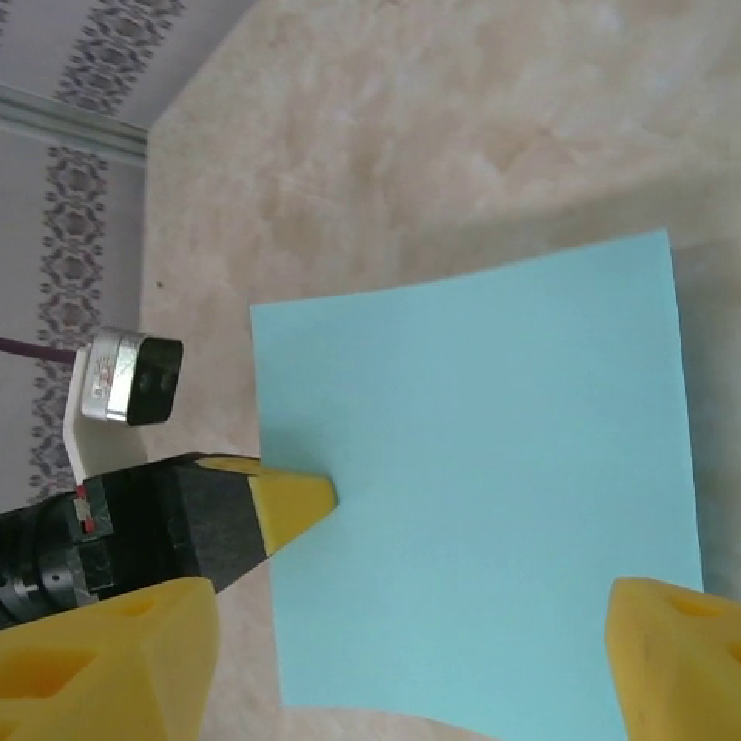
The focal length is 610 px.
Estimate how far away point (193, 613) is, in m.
0.08
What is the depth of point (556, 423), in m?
0.22
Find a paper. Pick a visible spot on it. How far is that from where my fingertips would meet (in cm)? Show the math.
Where the fingertips would meet: pixel (413, 606), depth ~ 9.3 cm
Paper: pixel (493, 416), depth ~ 22.9 cm
Ahead = object depth - fingertip depth = 22.9 - 9.3 = 13.6 cm
Right of the fingertips ~ 3.1 cm
Down from the fingertips ~ -2.1 cm
Distance = sqrt(ahead**2 + right**2 + down**2) = sqrt(13.6**2 + 3.1**2 + (-2.1)**2) = 14.1 cm
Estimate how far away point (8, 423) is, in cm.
70.7
